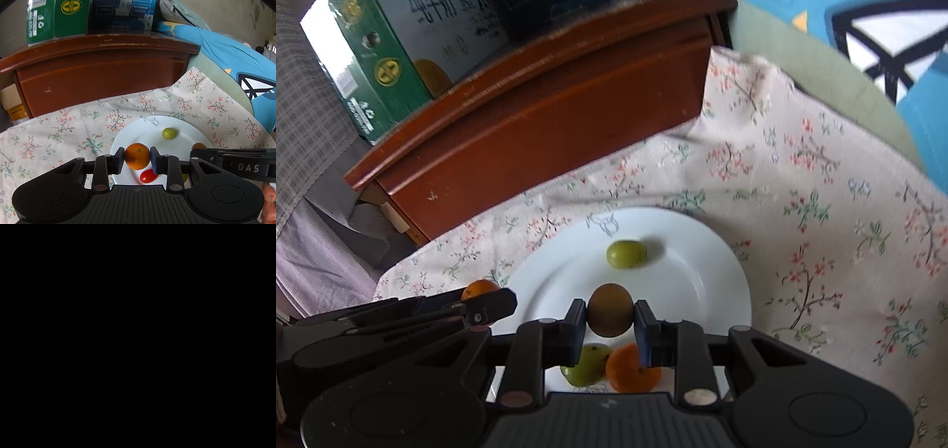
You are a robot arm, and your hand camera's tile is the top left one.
Between the spot at (x=39, y=83) and the spot at (x=66, y=92), the one that comes first in depth is the spot at (x=39, y=83).
Between the dark red-brown wooden cabinet near (x=103, y=69) and the spot at (x=213, y=157), the one that comes first in depth is the spot at (x=213, y=157).
Between the spot at (x=221, y=65) and the spot at (x=72, y=171), the one that comes first in depth is the spot at (x=72, y=171).
From the lens, the spot at (x=97, y=67) is about 23.5 cm away.
A string stretched from the spot at (x=235, y=112) to the dark red-brown wooden cabinet near (x=103, y=69) would measure 32.6 cm.
From the spot at (x=213, y=157) to the spot at (x=66, y=92) it is 28.0 cm.
Measured in 3D, the distance from the spot at (x=221, y=65) to the spot at (x=39, y=83) is 42.1 cm.
